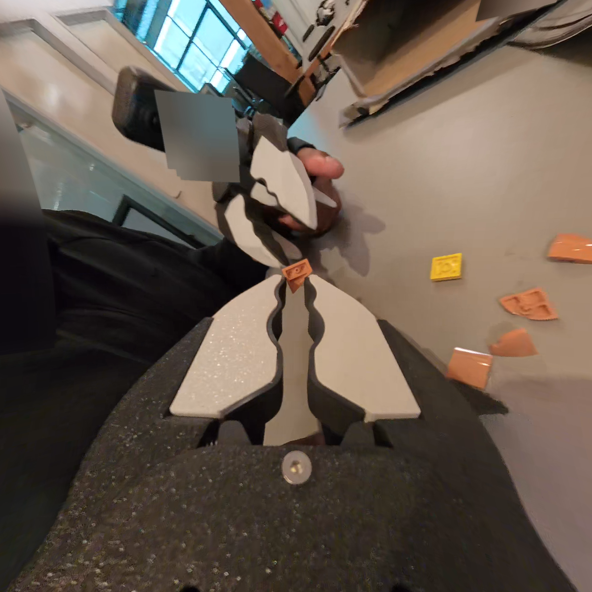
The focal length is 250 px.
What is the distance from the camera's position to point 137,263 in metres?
0.30

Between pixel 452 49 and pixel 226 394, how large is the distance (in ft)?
1.12

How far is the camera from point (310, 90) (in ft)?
7.20

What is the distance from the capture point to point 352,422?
0.218 feet

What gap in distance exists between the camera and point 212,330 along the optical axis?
8.8 cm

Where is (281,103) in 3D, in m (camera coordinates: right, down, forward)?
(-0.106, -1.420, 1.829)

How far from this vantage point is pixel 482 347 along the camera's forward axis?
124mm

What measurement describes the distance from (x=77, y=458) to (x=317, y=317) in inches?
8.11

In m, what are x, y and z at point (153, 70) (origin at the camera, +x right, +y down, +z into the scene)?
(-1.752, -2.762, 3.045)

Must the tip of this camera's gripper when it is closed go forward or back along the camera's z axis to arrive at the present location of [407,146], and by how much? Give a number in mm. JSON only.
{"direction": "forward", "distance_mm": 101}

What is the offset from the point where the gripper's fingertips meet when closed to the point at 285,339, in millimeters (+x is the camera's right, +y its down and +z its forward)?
(-11, 52, 103)

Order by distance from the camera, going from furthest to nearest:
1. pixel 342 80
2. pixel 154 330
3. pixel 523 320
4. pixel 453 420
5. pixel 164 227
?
pixel 164 227, pixel 342 80, pixel 154 330, pixel 523 320, pixel 453 420

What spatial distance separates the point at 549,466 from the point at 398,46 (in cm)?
51.8

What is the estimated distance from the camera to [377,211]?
0.23 m

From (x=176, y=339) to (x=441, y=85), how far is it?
0.39 metres

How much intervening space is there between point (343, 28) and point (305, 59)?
5.615 ft

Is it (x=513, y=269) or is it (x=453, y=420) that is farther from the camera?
(x=513, y=269)

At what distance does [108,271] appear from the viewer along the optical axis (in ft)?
0.89

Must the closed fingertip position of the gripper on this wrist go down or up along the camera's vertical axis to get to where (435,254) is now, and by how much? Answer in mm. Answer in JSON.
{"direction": "up", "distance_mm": 19}

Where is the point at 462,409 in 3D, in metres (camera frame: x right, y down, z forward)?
(0.044, 0.030, 0.065)

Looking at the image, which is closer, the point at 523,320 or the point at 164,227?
the point at 523,320

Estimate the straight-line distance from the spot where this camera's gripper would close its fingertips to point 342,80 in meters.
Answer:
0.56

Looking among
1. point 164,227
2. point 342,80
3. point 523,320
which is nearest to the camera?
point 523,320

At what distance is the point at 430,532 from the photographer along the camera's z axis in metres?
0.04

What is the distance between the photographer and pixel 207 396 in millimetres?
67

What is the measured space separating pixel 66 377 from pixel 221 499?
22.9 centimetres

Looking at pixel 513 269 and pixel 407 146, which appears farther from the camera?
pixel 407 146
